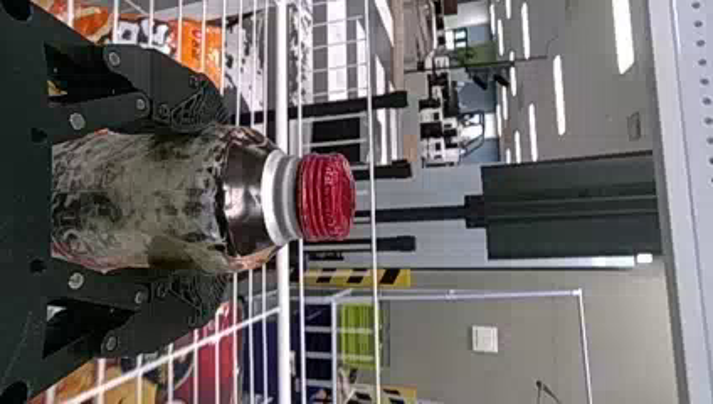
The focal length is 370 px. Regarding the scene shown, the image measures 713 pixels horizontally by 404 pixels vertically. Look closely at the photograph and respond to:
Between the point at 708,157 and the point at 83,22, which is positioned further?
the point at 83,22

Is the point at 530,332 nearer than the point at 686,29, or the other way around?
the point at 686,29

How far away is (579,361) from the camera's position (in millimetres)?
1683

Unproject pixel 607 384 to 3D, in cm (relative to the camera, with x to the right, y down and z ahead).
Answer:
(116.5, 85.4, 167.2)

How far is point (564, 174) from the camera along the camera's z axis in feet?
3.930

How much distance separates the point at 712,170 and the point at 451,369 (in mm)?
1815

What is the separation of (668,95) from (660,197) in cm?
8.4

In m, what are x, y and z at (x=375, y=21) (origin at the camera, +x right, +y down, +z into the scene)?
(0.292, -2.745, 5.548)

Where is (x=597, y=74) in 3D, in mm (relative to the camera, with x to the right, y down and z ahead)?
(2798, -1458, 4187)

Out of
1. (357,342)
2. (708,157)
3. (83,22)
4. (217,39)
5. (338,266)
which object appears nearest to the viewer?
(708,157)

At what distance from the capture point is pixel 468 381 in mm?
1819

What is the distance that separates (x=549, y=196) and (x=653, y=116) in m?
0.937

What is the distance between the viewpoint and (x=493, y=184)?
1.262 m

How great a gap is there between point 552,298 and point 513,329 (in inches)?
9.33

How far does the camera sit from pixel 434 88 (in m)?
9.211

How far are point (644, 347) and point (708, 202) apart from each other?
1843mm

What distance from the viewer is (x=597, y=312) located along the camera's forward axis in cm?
171.8

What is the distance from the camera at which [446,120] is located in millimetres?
9002

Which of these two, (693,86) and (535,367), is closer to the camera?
(693,86)

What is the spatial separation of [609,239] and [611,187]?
166mm

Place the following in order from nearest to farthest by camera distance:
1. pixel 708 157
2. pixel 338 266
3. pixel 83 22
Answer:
1. pixel 708 157
2. pixel 83 22
3. pixel 338 266

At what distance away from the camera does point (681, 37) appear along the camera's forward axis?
0.963 ft

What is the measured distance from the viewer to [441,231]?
1947mm
